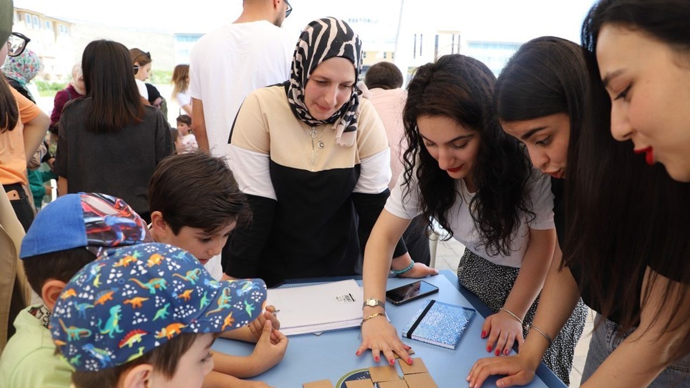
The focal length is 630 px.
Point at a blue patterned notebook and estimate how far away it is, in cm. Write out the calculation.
Location: (439, 324)
Opposite edges: (402, 331), (473, 317)
Apparent size = √((473 - 402)² + (331 - 317)²) = 72 px
Physical size ≈ 15.6 cm
Distance from the camera = focal length · physical size / apparent size = 630 · 15.6 / 72 = 136.5 cm
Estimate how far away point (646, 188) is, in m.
1.034
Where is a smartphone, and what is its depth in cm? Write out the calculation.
Location: (409, 292)
Opposite edges: (386, 298), (437, 287)
Apparent size = √((437 - 386)² + (298 - 287)²) = 52 px
Physical size ≈ 12.6 cm
Distance from the camera = focal length · physical size / apparent size = 630 · 12.6 / 52 = 152.7 cm
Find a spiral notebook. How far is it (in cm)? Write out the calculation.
Location: (317, 306)
Opposite edges: (267, 304), (361, 303)
Apparent size = √((361 - 267)² + (304 - 303)²) = 94 px
Physical size ≈ 21.3 cm
Distance from the camera = focal length · physical size / apparent size = 630 · 21.3 / 94 = 142.8 cm
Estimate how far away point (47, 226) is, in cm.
105.4
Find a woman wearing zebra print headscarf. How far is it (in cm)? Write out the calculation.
Location: (310, 164)
Opposite edges: (294, 276), (331, 19)
Apparent size = √((331 - 294)² + (276 - 19)²) = 260 px
Physical size ≈ 63.6 cm
Distance from the camera = focal length · physical size / apparent size = 630 · 63.6 / 260 = 154.1 cm
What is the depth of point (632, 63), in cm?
85.3
